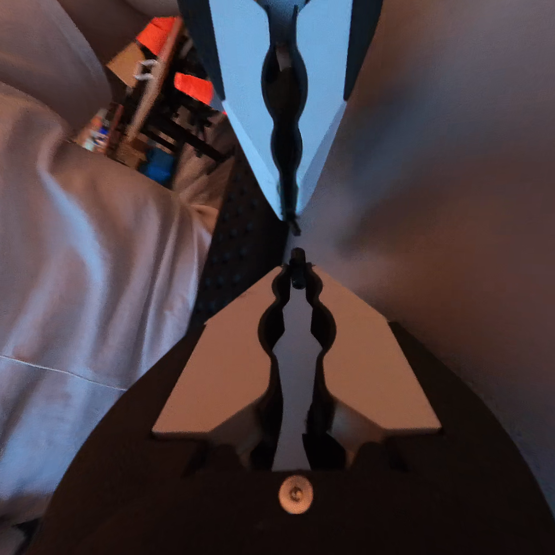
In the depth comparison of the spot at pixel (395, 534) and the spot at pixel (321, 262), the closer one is the spot at pixel (395, 534).
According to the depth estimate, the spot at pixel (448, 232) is 12.2 cm from the camera.
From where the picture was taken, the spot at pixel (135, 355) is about 26.7 cm away.
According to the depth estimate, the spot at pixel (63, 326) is 25.1 cm from the camera.
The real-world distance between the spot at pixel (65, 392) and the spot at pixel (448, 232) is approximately 29.2 cm.
